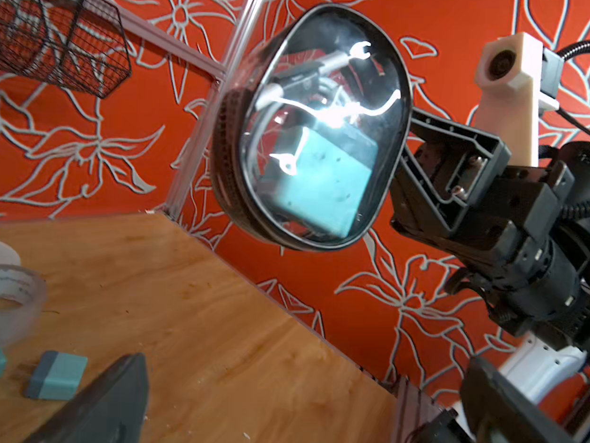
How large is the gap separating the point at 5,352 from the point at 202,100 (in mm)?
653

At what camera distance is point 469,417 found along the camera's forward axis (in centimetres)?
9.4

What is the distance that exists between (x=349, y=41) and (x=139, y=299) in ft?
1.83

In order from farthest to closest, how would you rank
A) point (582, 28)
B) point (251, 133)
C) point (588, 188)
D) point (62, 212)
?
point (62, 212) > point (582, 28) > point (588, 188) > point (251, 133)

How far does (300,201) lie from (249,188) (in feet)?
0.07

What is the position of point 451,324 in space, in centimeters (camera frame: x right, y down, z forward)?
(33.4, 20.2, 68.2)

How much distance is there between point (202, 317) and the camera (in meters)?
0.60

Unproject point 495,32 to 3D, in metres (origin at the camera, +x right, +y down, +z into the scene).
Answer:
(0.407, -0.359, 0.599)

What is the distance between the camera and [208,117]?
0.88 meters

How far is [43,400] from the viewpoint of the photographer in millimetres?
372

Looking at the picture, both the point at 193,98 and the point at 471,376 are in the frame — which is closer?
the point at 471,376

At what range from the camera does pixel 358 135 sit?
0.14m

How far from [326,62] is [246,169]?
2.19 inches

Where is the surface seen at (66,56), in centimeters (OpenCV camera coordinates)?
(-38.8, -26.3, 53.4)

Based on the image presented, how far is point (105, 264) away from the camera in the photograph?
603 mm

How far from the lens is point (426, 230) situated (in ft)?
0.64

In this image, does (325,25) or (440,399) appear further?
(440,399)

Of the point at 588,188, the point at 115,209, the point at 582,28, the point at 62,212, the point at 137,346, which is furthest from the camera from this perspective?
the point at 115,209

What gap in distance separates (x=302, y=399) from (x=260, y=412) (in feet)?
0.28

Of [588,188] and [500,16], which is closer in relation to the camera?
[588,188]

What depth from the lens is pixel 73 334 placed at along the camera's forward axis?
45.5 cm

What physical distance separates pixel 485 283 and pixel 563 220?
62 mm

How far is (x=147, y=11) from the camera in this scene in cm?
61.2
